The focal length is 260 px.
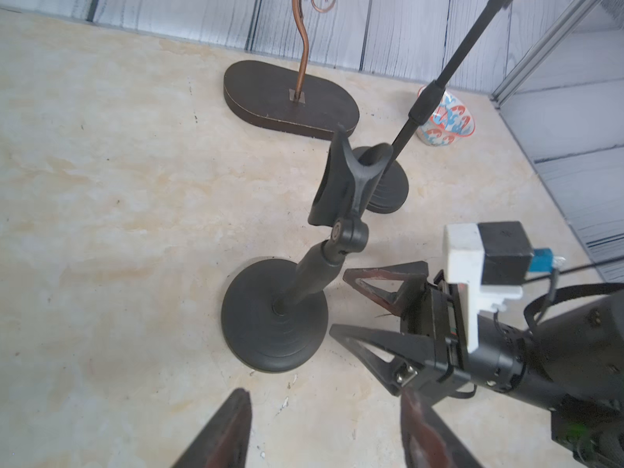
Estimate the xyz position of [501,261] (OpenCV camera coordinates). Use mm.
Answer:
(104, 14, 141)

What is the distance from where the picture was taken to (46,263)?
0.818 feet

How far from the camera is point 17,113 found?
31.0 centimetres

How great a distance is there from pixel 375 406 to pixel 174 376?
203mm

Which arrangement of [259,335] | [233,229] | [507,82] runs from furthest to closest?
[507,82] > [233,229] > [259,335]

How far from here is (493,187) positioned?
20.16 inches

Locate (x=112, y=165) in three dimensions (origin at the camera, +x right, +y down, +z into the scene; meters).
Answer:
(-0.231, -0.073, 0.312)

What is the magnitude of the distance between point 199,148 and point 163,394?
0.271 metres

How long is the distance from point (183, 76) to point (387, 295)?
16.31 inches

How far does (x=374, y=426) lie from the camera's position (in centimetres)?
26.1

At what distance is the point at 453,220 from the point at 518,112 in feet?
1.572

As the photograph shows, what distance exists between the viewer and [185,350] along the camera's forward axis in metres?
0.248

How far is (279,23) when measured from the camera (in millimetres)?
480

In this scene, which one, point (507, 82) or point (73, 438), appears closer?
point (73, 438)

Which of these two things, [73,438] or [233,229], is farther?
[233,229]

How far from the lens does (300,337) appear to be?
0.886 ft

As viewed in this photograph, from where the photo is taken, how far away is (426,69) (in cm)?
62.2

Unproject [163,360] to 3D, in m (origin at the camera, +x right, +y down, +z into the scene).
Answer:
(-0.137, 0.110, 0.239)

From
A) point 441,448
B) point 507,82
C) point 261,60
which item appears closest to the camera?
point 441,448

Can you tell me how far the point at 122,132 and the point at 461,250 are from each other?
39.2 cm

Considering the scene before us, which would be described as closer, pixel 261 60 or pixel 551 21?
pixel 261 60

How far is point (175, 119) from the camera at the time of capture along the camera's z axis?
368mm

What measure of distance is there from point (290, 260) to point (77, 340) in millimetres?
209
